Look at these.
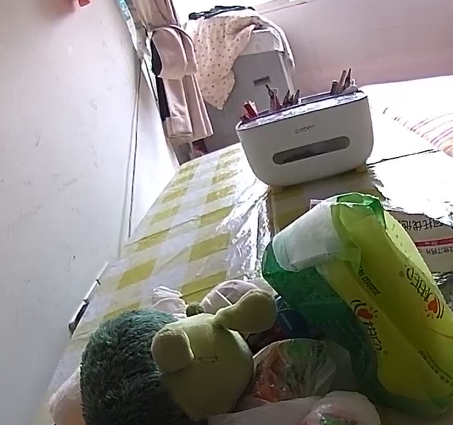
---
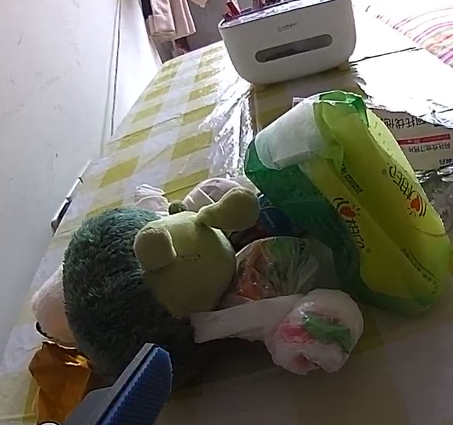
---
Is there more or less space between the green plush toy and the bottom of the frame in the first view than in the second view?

less

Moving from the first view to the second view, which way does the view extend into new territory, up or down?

down

